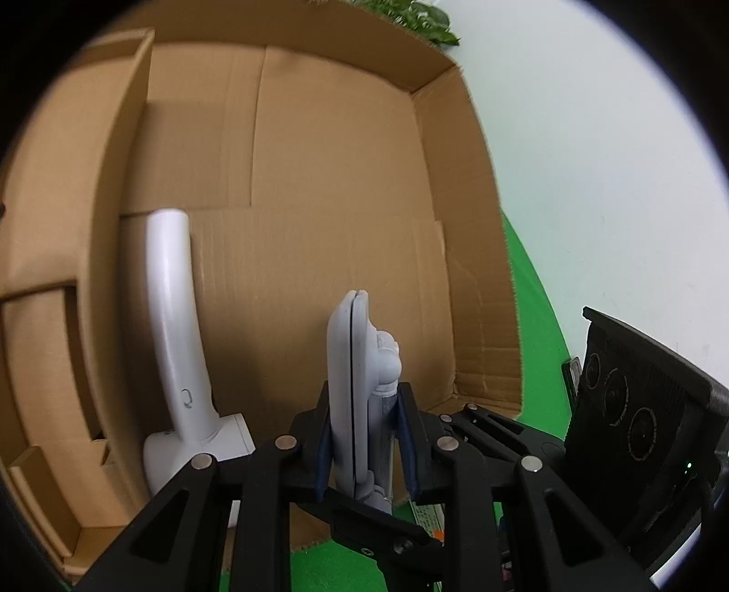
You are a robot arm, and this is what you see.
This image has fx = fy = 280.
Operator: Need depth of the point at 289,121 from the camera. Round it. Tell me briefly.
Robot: The point at 289,121 sits 17 cm from the camera.
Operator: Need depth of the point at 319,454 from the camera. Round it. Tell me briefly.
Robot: The point at 319,454 sits 8 cm from the camera.
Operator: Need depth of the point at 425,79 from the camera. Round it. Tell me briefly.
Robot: The point at 425,79 sits 22 cm from the camera.
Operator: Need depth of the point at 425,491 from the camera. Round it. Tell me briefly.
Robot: The point at 425,491 sits 6 cm from the camera.
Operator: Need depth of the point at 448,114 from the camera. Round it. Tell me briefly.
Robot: The point at 448,114 sits 22 cm from the camera.
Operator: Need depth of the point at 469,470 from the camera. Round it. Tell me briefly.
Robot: The point at 469,470 sits 6 cm from the camera.
